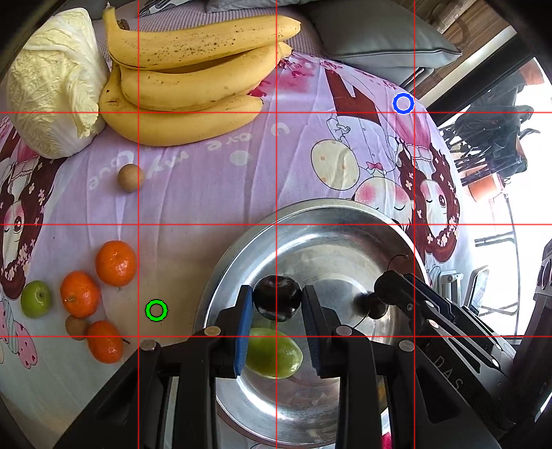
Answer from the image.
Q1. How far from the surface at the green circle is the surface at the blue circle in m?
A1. Approximately 0.473 m.

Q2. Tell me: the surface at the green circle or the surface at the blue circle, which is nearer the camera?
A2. The surface at the green circle is closest.

